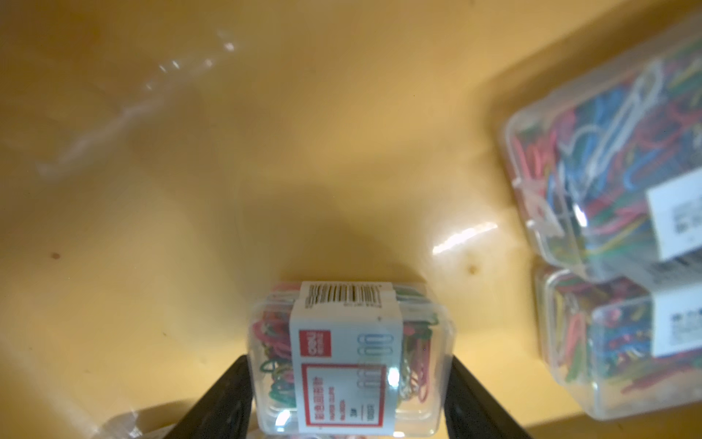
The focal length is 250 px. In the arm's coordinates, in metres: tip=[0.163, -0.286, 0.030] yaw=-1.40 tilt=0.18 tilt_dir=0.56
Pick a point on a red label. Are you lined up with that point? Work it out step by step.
Red label: at (315, 340)
Going straight down, the gripper lands at: (346, 363)
Gap right in the picture ≈ -0.009 m
Gap up in the picture ≈ 0.021 m
Picture right, in the arm's axes = (cos(yaw), sin(yaw)) = (cos(-1.40), sin(-1.40)) = (0.170, -0.985)
Picture up, in the arm's axes = (-sin(yaw), cos(yaw)) = (0.985, 0.170)
Move = gap right × picture right + gap up × picture up = -0.009 × (0.170, -0.985) + 0.021 × (0.985, 0.170) = (0.019, 0.012) m
Target = tip + move = (0.163, -0.286) + (0.019, 0.012) = (0.182, -0.274) m
Distance to move = √(0.019² + 0.012²) = 0.022 m
Lined up (within 0.02 m)? 0.022 ≥ 0.02, so no
